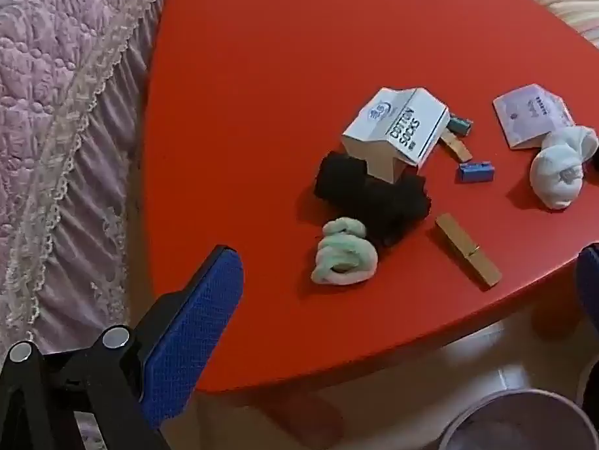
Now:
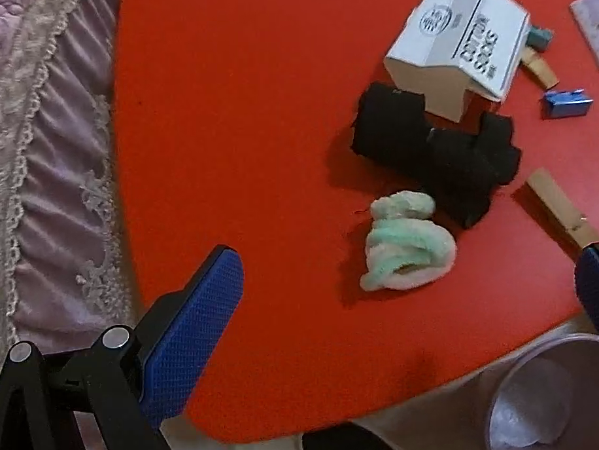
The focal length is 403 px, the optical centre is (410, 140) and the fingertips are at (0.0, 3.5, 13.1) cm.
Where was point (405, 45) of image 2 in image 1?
[356, 127]
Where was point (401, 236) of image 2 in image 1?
[338, 243]
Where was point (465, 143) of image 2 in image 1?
[390, 192]
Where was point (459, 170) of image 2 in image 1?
[384, 209]
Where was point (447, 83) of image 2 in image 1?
[381, 153]
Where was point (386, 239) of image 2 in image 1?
[328, 244]
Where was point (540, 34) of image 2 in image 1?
[461, 123]
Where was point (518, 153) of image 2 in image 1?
[429, 201]
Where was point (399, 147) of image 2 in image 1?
[344, 191]
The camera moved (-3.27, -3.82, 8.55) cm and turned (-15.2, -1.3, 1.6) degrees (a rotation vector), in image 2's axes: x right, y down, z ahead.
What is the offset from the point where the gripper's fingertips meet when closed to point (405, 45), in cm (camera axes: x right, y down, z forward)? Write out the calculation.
Match in image 1: (356, 127)
Lens distortion: small
With the camera's turn undone = (356, 127) rotated by (15.2, 1.3, -1.6) degrees = (361, 18)
Shift in x = 361 - 405 = -44 px
Pixels from centre = 361 - 410 = -49 px
Depth = (focal length * move right - pixels from centre * move ahead) / shift = (403 * (-3.27) - (-49) * 8.55) / (-44) = (-1317.81 - (-418.95)) / (-44) = -898.86 / (-44) = 20.4 cm
Right of the camera = (x - centre x) * depth / focal length = (405 - 410) * 20.4 / 403 = -0.3 cm
Down from the camera = (y - centre y) * depth / focal length = (45 - 140) * 20.4 / 403 = -4.8 cm
From the fingertips = (right, down, depth) - fingertips = (-0.3, -4.8, 20.4) - (0.0, 3.5, 13.1) = (-0.3, -8.3, 7.3) cm
Between the fingers? no
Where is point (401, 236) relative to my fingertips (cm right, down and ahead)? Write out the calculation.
Match in image 1: (338, 243)
Lens distortion: small
With the camera's turn undone = (338, 243) rotated by (15.2, 1.3, -1.6) degrees = (351, 136)
Shift in y = 136 - 236 = -100 px
Pixels from centre = 136 - 140 = -4 px
Depth = (focal length * move down - pixels from centre * move ahead) / shift = (403 * (-3.82) - (-4) * 8.55) / (-100) = (-1539.46 - (-34.2)) / (-100) = -1505.26 / (-100) = 15.1 cm
Right of the camera = (x - centre x) * depth / focal length = (401 - 410) * 15.1 / 403 = -0.3 cm
Down from the camera = (y - centre y) * depth / focal length = (236 - 140) * 15.1 / 403 = 3.6 cm
From the fingertips = (right, down, depth) - fingertips = (-0.3, 3.6, 15.1) - (0.0, 3.5, 13.1) = (-0.3, 0.1, 2.0) cm
Between the fingers? no
